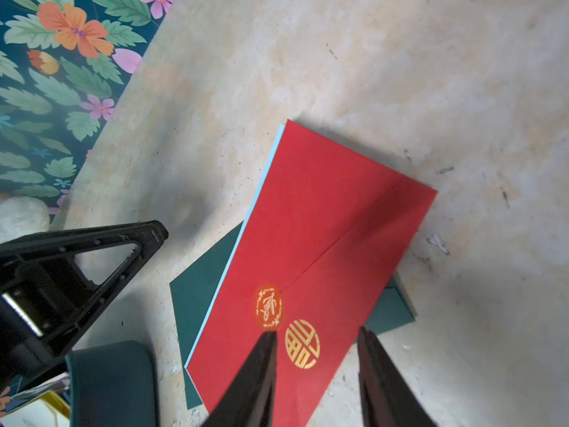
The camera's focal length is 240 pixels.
sideways offset the round orange seal vs gripper
Give it in inches. No need to be exact. Roughly 1 inch to the left for the round orange seal.
Give the along-axis distance from the fingertip plane to the round orange seal. Give it in inches. No need to be exact. 2 inches forward.
